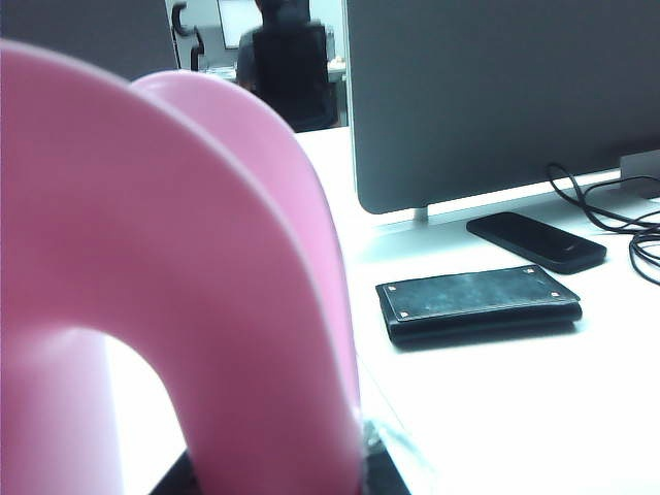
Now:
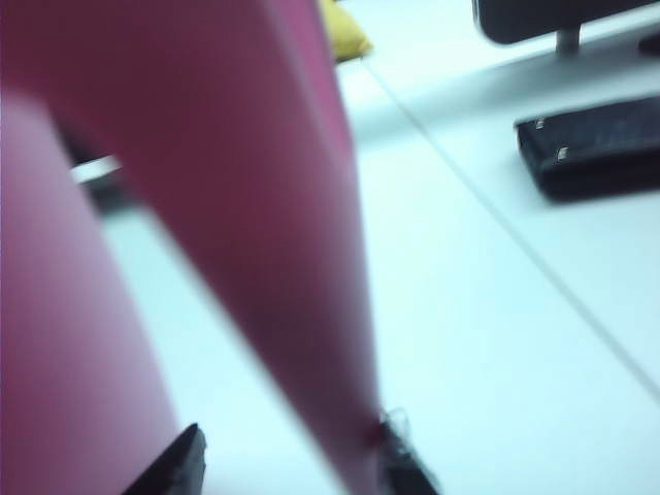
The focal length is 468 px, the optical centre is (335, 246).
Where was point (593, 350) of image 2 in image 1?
[415, 463]
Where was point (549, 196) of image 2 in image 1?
[397, 344]
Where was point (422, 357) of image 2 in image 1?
hidden
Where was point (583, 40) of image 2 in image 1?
[430, 215]
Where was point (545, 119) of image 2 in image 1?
[395, 283]
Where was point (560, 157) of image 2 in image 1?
[403, 317]
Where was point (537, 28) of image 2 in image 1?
[398, 205]
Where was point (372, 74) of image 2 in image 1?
hidden
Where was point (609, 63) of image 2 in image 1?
[446, 237]
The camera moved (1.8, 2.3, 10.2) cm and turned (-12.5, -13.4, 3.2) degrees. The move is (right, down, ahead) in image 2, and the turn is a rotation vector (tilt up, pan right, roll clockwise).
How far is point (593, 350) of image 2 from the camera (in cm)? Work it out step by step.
In image 1: (415, 463)
Lens distortion: small
Corrected for the turn = (415, 463) rotated by (12.5, 13.4, -3.2) degrees = (534, 351)
Parallax in x = 534 − 593 = -59 px
Pixels from centre = 534 − 335 = 199 px
Depth = (focal length × move right − pixels from centre × move ahead) / parallax = (468 × 1.8 − 199 × 10.2) / (-59) = (842.4 − 2029.8) / (-59) = -1187.4 / (-59) = 20.1 cm
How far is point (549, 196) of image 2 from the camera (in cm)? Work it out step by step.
In image 1: (397, 344)
Lens distortion: small
Corrected for the turn = (397, 344) rotated by (12.5, 13.4, -3.2) degrees = (515, 236)
Parallax in y = 236 − 196 = 40 px
Pixels from centre = 236 − 246 = -10 px
Depth = (focal length × move down − pixels from centre × move ahead) / parallax = (468 × 2.3 − (-10) × 10.2) / 40 = (1076.4 − (-102)) / 40 = 1178.4 / 40 = 29.5 cm
